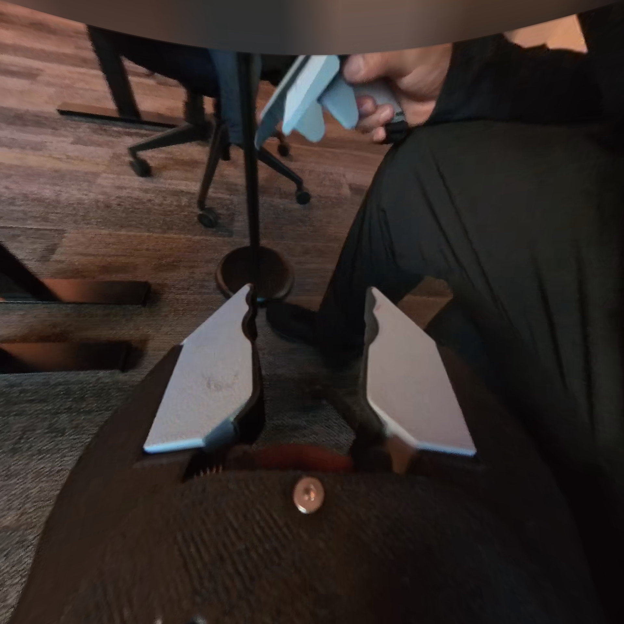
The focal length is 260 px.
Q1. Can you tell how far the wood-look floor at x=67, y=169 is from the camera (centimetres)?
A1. 97.9 centimetres

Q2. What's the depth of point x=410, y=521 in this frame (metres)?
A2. 0.046 metres

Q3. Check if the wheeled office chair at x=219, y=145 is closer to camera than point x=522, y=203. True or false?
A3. false

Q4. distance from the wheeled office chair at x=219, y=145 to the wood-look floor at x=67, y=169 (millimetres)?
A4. 594 millimetres

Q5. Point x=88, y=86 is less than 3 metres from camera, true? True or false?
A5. true

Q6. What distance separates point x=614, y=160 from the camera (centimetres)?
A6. 18.2 centimetres

